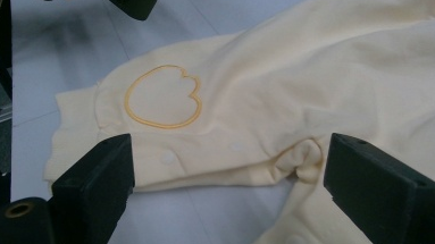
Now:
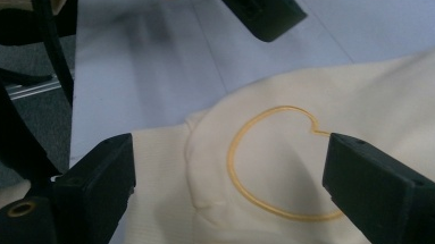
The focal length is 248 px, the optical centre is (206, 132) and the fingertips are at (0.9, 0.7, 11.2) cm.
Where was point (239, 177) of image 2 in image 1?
[131, 110]
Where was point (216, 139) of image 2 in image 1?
[117, 90]
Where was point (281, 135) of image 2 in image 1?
[162, 83]
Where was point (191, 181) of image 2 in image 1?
[96, 114]
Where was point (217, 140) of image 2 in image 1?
[118, 91]
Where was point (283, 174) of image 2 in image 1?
[162, 104]
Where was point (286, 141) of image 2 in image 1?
[165, 85]
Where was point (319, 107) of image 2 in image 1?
[189, 63]
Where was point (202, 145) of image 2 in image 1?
[104, 92]
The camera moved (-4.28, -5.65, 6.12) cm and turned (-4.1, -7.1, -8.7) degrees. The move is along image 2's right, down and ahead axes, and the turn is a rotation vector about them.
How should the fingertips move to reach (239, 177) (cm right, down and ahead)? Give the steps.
In image 1: (131, 110)
Lens distortion: small
Without the rotation = (131, 110) rotated by (4.1, 7.1, 8.7) degrees = (168, 84)
Shift in y = 84 − 177 = -93 px
Pixels from centre = 84 − 132 = -48 px
Depth = (focal length × move down − pixels from centre × move ahead) ÷ shift = (248 × (-5.65) − (-48) × 6.12) ÷ (-93) = (-1401.2 − (-293.76)) ÷ (-93) = -1107.44 ÷ (-93) = 11.9 cm
Right of the camera = (x − centre x) × depth ÷ focal length = (239 − 206) × 11.9 ÷ 248 = 1.6 cm
Down from the camera = (y − centre y) × depth ÷ focal length = (177 − 132) × 11.9 ÷ 248 = 2.2 cm
From the fingertips = (right, down, depth) − fingertips = (1.6, 2.2, 11.9) − (0.9, 0.7, 11.2) = (0.7, 1.5, 0.7) cm
Is that point where the fingertips would close? maybe
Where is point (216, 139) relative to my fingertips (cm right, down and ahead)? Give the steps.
In image 1: (117, 90)
Lens distortion: small
Without the rotation = (117, 90) rotated by (4.1, 7.1, 8.7) degrees = (158, 63)
Shift in y = 63 − 139 = -76 px
Pixels from centre = 63 − 132 = -69 px
Depth = (focal length × move down − pixels from centre × move ahead) ÷ shift = (248 × (-5.65) − (-69) × 6.12) ÷ (-76) = (-1401.2 − (-422.28)) ÷ (-76) = -978.92 ÷ (-76) = 12.9 cm
Right of the camera = (x − centre x) × depth ÷ focal length = (216 − 206) × 12.9 ÷ 248 = 0.5 cm
Down from the camera = (y − centre y) × depth ÷ focal length = (139 − 132) × 12.9 ÷ 248 = 0.4 cm
From the fingertips = (right, down, depth) − fingertips = (0.5, 0.4, 12.9) − (0.9, 0.7, 11.2) = (-0.4, -0.3, 1.7) cm
Is that point where the fingertips would close? no
